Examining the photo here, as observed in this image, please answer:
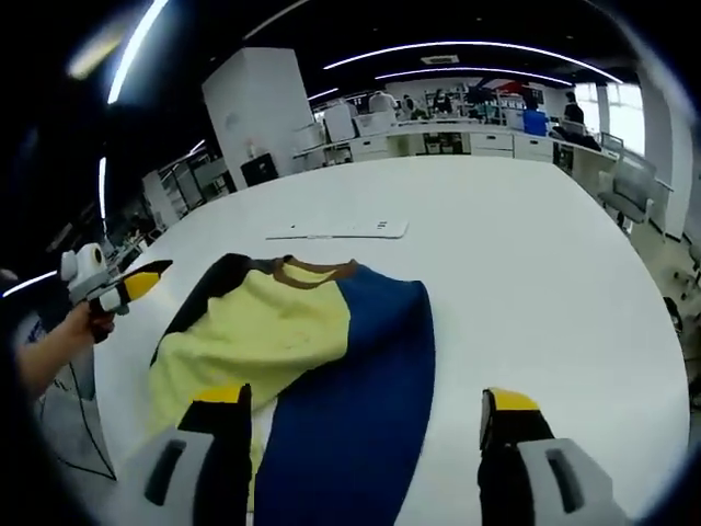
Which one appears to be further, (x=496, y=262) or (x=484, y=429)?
(x=496, y=262)

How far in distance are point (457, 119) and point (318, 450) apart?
17.486 ft

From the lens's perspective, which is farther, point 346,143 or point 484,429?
point 346,143

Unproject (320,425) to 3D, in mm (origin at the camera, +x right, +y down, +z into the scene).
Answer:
(-32, 112, 153)

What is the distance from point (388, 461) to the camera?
0.123 meters

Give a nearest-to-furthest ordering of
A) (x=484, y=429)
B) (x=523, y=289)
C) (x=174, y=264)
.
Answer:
(x=484, y=429), (x=523, y=289), (x=174, y=264)

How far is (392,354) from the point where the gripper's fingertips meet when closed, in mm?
62

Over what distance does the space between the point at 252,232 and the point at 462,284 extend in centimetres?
49.6

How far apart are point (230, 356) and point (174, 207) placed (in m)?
6.379

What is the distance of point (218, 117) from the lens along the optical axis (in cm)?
202.5

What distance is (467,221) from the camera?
1.117ft

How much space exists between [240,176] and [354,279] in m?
3.121

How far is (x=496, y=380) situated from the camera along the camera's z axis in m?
0.151

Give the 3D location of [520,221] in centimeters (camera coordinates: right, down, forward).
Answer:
(26.5, -10.0, 31.2)

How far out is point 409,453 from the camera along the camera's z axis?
0.125m

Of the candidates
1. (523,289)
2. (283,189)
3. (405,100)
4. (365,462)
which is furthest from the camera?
(405,100)

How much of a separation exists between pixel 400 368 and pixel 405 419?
0.043 metres

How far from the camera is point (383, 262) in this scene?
30.5cm

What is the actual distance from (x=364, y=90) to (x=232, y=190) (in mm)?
4346

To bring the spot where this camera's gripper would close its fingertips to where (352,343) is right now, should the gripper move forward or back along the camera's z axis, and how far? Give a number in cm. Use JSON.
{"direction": "forward", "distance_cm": 5.9}

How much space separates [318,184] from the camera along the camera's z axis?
2.402ft

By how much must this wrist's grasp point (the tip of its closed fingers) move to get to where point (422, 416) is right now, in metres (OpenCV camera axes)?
(0.033, 0.044, 0.017)

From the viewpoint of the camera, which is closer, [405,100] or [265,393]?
[265,393]

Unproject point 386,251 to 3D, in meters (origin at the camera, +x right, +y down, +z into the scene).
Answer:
(0.034, -0.042, 0.323)

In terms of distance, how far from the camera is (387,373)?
0.582 feet

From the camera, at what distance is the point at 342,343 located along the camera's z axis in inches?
7.28

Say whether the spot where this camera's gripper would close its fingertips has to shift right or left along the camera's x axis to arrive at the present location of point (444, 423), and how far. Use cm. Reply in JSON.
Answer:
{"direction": "right", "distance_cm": 4.9}
